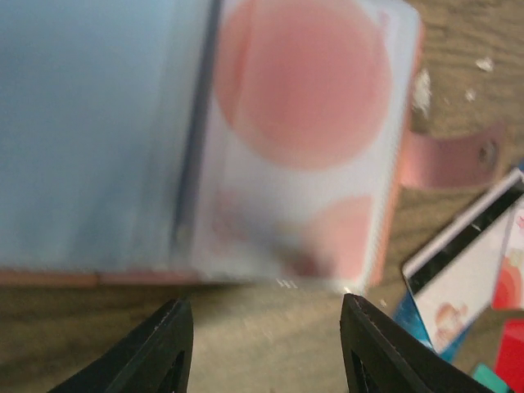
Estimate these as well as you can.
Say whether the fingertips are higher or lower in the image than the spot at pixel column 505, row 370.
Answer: higher
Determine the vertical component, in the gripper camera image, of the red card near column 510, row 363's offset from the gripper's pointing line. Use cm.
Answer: down by 9.1 cm
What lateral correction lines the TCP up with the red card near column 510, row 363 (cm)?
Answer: right by 14.0 cm
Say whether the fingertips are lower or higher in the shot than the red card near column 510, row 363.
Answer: higher
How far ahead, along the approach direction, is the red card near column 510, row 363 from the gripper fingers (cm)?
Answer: around 5.5 cm
